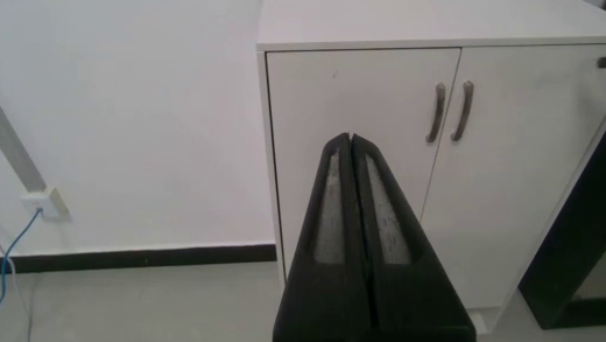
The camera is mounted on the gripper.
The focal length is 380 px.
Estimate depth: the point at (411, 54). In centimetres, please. 49.6
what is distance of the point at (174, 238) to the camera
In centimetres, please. 112.8
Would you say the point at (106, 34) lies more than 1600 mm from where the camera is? no
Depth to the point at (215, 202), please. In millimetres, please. 1046
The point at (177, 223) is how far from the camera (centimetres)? 109.1
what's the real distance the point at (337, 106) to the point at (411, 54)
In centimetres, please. 12.2
